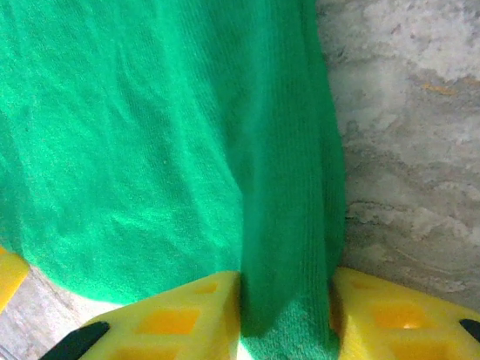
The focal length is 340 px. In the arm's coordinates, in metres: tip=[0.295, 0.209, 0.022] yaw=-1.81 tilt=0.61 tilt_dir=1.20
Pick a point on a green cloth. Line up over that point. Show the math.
Green cloth: pixel (171, 152)
Spot straight below the gripper: (283, 285)
Gap right in the picture: about -0.037 m
Gap up in the picture: about 0.033 m
Picture right, in the arm's axes = (cos(yaw), sin(yaw)) = (cos(-1.81), sin(-1.81)) = (-0.237, -0.972)
Picture up, in the arm's axes = (-sin(yaw), cos(yaw)) = (0.972, -0.237)
Move = gap right * picture right + gap up * picture up = -0.037 * (-0.237, -0.972) + 0.033 * (0.972, -0.237) = (0.041, 0.028) m
Target = tip + move = (0.295, 0.209) + (0.041, 0.028) = (0.336, 0.237) m
Length of the move = sqrt(0.041^2 + 0.028^2) = 0.050 m
Lined up already (within 0.02 m)? 0.050 >= 0.02, so no
